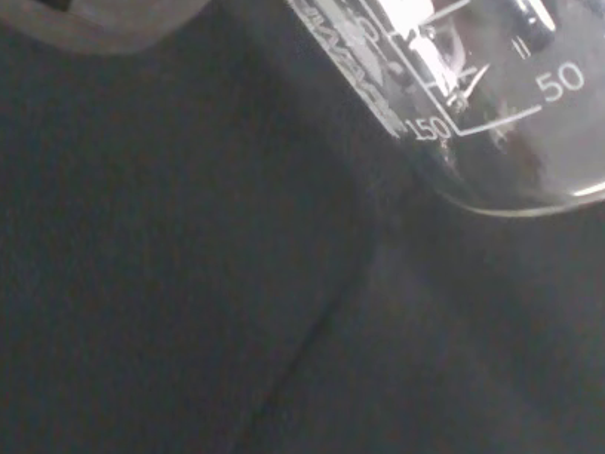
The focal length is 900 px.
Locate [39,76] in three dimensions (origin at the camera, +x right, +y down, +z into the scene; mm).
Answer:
(-72, -41, 246)

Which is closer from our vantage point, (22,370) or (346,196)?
(22,370)

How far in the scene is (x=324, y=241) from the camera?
0.315m

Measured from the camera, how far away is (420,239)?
34.6 centimetres

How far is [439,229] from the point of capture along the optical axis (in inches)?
13.91

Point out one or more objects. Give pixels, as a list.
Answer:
- handheld beaker [531,15]

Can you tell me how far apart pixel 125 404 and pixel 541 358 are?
8.00 inches

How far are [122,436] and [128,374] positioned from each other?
1.8cm

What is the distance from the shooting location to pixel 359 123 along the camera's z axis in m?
0.323

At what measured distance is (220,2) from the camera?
0.282 metres

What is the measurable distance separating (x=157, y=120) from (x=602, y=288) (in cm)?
24.9

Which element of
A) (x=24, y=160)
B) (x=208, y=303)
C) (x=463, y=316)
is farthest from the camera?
(x=463, y=316)

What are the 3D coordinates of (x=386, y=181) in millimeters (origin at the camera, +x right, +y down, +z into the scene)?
(31, -17, 333)

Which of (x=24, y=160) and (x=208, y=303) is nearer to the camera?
(x=24, y=160)

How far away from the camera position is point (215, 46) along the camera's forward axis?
0.282 metres

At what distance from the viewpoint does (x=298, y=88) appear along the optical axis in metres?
0.304

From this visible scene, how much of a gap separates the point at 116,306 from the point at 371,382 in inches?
4.32

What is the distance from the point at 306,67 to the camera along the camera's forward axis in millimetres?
305
